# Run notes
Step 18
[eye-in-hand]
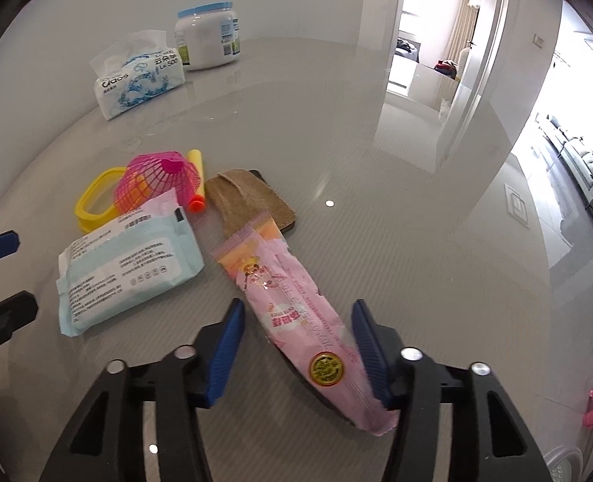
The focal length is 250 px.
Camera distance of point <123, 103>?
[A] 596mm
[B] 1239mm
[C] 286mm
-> C
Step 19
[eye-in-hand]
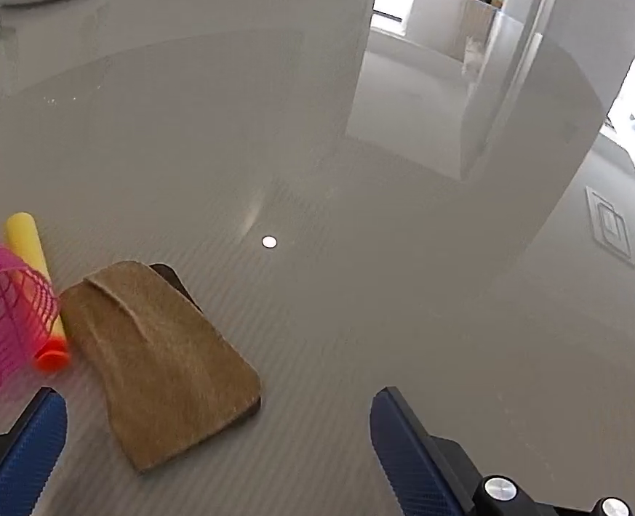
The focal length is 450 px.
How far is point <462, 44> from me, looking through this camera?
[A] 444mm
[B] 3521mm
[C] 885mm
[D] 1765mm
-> A
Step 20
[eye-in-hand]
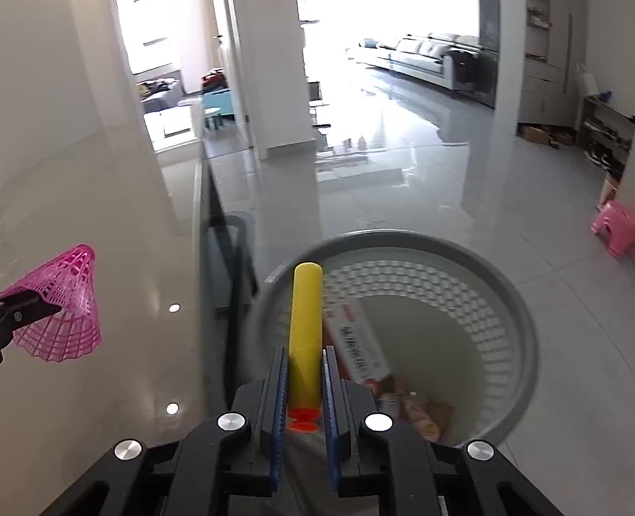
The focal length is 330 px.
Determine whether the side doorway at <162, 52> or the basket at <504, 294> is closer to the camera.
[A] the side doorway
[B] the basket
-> B
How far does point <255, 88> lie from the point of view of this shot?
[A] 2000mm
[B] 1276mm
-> A
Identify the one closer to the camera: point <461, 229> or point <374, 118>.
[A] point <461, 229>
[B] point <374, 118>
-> A
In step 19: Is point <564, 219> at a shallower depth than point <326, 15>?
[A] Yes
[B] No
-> A
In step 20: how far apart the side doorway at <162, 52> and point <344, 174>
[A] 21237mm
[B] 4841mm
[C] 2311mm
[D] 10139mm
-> B
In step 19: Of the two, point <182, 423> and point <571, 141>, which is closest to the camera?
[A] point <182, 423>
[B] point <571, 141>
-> A
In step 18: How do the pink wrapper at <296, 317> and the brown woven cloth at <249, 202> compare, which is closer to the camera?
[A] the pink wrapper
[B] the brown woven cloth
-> A
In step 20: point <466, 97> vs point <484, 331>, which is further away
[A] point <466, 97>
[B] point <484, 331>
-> A
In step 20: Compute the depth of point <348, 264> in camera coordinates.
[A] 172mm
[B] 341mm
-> B
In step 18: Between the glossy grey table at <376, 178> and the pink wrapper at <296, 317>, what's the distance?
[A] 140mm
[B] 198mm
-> A
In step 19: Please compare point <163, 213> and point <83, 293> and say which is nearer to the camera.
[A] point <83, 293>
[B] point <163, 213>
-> A
